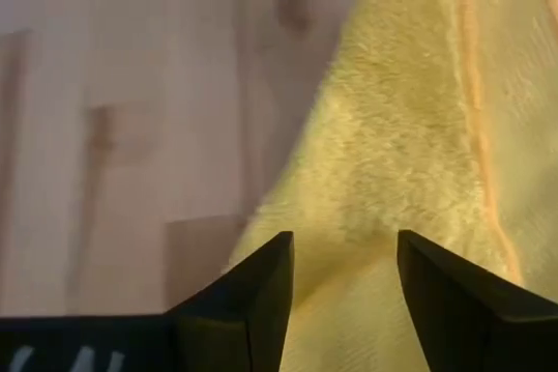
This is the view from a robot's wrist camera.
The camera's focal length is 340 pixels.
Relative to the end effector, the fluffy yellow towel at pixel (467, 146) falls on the right.
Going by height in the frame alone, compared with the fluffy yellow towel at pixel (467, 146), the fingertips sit lower.
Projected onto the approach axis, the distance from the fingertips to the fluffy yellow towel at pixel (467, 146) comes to 4.0 centimeters.
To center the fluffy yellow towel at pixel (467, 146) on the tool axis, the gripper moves 5.2 centimeters right and 2.3 centimeters up.
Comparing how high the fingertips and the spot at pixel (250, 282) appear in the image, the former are higher.
